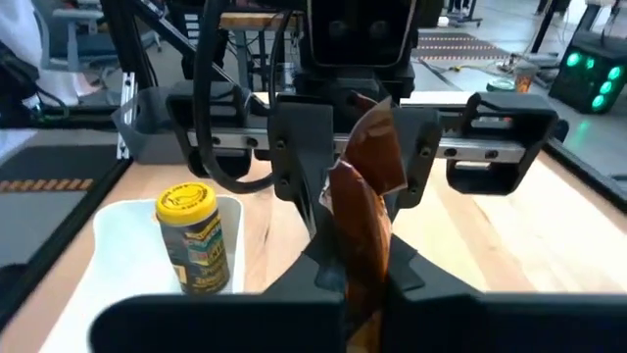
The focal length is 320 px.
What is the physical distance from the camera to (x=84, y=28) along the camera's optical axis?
8.148 feet

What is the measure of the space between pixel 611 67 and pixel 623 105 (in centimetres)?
60.1

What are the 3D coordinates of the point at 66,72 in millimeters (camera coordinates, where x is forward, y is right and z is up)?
(2472, -1922, 809)

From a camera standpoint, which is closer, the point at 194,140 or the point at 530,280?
the point at 194,140

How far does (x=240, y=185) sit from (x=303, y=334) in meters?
0.149

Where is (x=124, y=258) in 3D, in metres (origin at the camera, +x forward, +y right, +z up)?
(0.332, -0.196, -0.087)

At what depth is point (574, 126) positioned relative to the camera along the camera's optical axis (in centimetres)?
245.0

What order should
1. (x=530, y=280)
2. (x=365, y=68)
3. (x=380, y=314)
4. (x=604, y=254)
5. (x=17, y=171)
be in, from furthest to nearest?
(x=17, y=171)
(x=604, y=254)
(x=530, y=280)
(x=365, y=68)
(x=380, y=314)

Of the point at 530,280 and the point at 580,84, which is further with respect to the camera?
the point at 580,84

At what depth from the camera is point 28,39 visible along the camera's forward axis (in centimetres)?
244.7

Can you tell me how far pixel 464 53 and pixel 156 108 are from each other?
3.866 meters

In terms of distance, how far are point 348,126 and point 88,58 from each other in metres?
3.042

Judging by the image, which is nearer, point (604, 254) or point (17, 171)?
point (604, 254)

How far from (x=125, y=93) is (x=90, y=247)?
316 mm

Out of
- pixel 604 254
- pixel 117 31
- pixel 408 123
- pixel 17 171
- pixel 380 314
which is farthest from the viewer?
pixel 17 171

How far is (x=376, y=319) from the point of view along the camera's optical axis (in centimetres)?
7.4

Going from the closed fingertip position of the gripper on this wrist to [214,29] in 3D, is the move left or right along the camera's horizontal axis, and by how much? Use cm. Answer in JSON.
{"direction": "left", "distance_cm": 4.7}

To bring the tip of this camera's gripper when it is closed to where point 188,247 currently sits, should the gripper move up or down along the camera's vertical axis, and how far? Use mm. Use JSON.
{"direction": "down", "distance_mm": 44}

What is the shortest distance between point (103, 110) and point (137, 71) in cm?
15.1

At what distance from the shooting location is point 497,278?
0.342 m

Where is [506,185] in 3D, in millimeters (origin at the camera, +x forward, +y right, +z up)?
(174, 107, -6)

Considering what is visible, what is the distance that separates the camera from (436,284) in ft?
0.198

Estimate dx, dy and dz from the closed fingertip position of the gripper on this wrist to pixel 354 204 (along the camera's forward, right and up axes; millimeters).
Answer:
(-29, 0, 11)

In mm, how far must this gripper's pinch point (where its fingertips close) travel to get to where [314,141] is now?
46

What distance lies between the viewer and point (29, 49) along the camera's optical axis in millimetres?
2491

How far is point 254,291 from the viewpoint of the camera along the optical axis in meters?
0.338

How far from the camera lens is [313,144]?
13.9 centimetres
